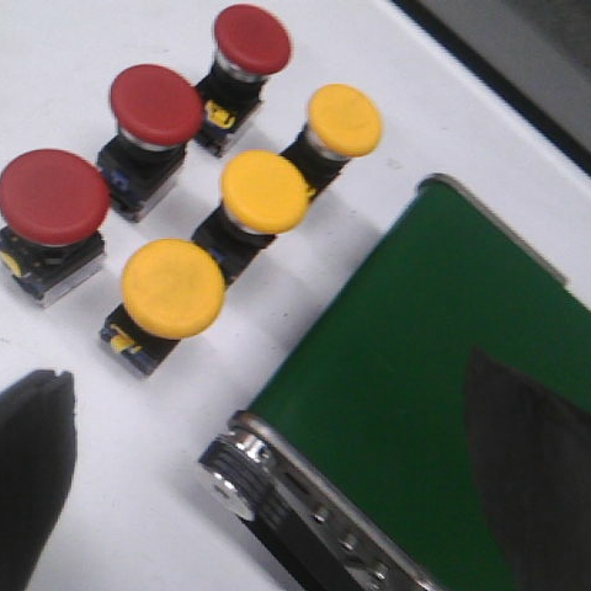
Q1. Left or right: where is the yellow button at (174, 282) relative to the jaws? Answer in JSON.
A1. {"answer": "left"}

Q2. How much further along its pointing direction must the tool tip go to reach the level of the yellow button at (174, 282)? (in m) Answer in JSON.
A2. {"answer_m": 0.110}

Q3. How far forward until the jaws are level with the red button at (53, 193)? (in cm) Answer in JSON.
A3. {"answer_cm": 11.8}

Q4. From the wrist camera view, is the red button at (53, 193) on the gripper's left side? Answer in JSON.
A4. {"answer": true}

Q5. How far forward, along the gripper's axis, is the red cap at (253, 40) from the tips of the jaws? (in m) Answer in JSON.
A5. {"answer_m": 0.200}

